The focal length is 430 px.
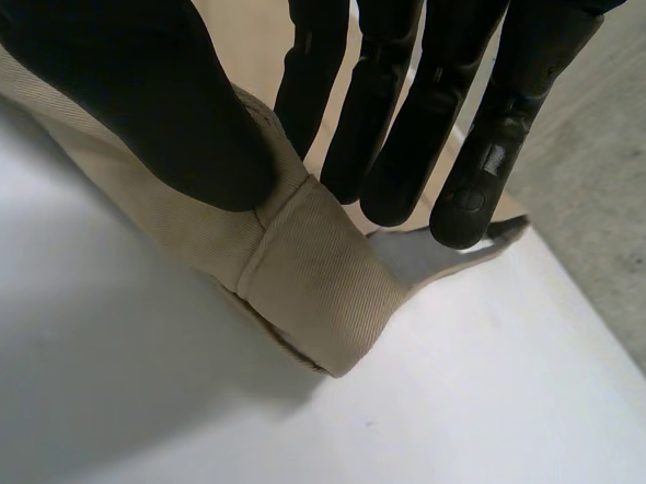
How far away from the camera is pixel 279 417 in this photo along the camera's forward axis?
14.5cm

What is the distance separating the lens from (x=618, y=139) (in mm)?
547

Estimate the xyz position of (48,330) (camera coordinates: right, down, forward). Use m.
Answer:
(-0.073, 0.024, 0.115)

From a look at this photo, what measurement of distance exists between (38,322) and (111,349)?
20mm

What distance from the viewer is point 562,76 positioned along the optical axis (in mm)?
586

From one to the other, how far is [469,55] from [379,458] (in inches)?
5.58

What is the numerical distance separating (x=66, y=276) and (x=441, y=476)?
160mm

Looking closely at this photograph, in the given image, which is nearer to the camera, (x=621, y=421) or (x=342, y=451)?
(x=342, y=451)

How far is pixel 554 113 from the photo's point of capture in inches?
23.39

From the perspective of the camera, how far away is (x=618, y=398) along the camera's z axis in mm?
401

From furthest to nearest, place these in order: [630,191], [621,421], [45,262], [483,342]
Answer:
[630,191] → [621,421] → [483,342] → [45,262]

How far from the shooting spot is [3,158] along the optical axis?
13.5 cm

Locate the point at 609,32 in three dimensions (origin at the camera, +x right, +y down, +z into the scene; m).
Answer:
(0.373, -0.274, 0.551)

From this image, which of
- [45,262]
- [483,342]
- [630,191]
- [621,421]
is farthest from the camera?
[630,191]

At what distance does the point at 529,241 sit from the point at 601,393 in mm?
208

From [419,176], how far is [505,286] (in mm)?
281

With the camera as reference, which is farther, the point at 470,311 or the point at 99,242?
the point at 470,311

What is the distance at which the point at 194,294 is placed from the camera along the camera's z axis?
15.2cm

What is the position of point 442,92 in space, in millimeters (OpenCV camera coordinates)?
(35, -43, 124)

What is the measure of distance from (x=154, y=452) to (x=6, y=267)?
0.213ft

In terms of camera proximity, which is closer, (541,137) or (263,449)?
(263,449)

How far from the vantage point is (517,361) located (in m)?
0.29

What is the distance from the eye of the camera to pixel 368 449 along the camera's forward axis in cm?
16.1
